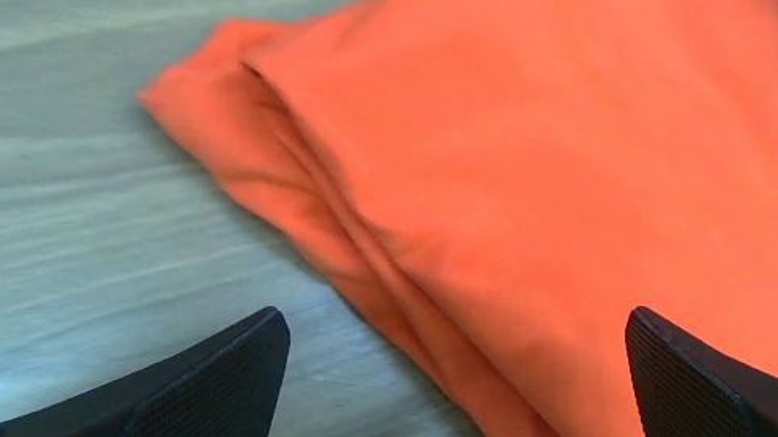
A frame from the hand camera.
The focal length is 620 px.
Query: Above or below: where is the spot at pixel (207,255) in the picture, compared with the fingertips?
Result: above
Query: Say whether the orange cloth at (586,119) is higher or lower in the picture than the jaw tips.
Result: higher
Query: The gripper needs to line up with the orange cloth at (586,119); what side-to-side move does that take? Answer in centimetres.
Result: right 4.0
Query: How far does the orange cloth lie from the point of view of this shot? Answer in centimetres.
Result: 19.5
